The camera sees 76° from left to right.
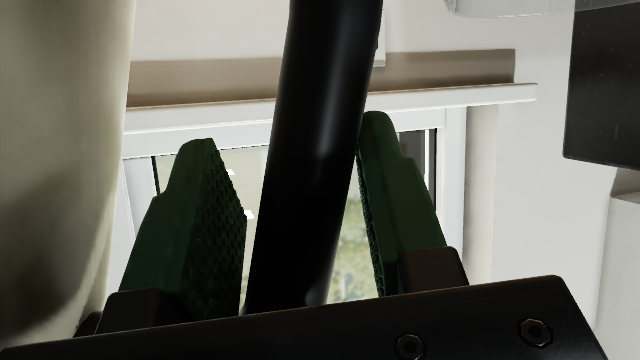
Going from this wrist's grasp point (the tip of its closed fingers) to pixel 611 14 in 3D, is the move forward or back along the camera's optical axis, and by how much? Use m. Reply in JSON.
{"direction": "forward", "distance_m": 0.221}

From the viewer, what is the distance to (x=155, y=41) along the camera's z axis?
539 mm

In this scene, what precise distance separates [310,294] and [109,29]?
0.084 metres

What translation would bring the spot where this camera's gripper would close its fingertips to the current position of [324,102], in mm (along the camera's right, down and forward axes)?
(9, -15, -38)

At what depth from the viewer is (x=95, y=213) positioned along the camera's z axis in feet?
0.375

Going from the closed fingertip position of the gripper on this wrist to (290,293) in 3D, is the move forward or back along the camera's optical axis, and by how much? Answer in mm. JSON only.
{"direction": "back", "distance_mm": 24}

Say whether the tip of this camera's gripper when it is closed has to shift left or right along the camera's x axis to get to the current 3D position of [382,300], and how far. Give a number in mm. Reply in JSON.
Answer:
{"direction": "right", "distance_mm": 18}

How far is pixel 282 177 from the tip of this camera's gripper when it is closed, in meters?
0.031

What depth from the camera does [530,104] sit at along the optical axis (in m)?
0.758

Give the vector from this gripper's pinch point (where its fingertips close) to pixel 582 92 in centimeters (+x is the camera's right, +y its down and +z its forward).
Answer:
(25.5, -8.0, 25.5)

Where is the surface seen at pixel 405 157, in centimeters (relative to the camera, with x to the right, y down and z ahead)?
(2.1, -0.5, 10.0)

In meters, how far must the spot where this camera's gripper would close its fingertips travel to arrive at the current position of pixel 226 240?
0.031

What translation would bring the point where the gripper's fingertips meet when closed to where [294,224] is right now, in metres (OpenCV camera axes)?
(0.002, 0.013, -0.029)

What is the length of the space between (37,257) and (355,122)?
81 millimetres

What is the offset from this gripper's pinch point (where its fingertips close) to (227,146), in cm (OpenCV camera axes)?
(-14.5, -5.3, 54.9)

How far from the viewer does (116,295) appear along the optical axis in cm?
8.1

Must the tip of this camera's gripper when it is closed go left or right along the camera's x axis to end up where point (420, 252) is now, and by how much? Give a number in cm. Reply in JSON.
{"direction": "right", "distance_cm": 2.7}

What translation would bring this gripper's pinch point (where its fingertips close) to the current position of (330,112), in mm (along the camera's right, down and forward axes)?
(11, -13, -37)

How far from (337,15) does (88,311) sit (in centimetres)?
11.1

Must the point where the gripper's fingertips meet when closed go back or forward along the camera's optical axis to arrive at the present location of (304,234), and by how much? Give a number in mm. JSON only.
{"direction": "back", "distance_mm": 28}
